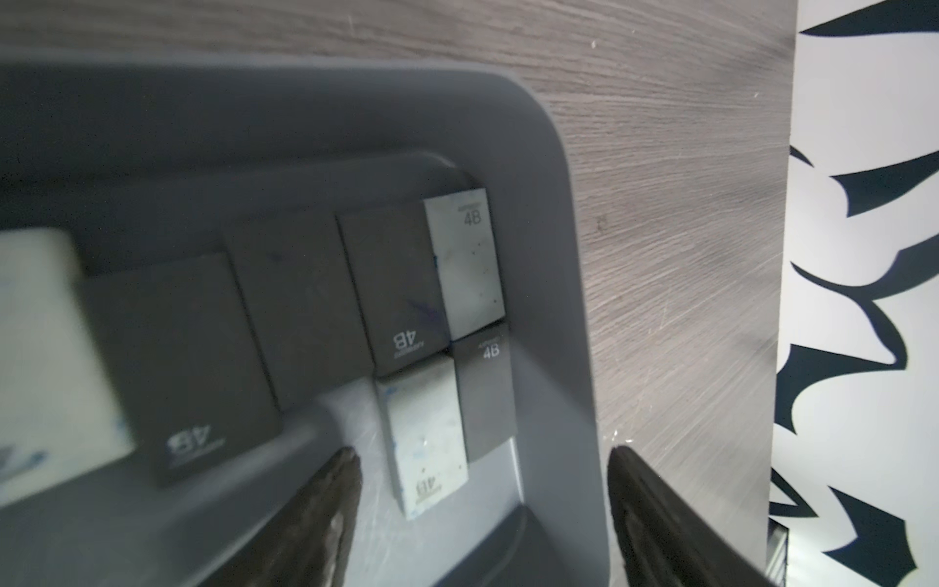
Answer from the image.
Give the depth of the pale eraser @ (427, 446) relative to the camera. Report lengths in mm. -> Maybe 104 millimeters.
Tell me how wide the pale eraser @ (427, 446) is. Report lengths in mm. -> It measures about 24 millimeters.
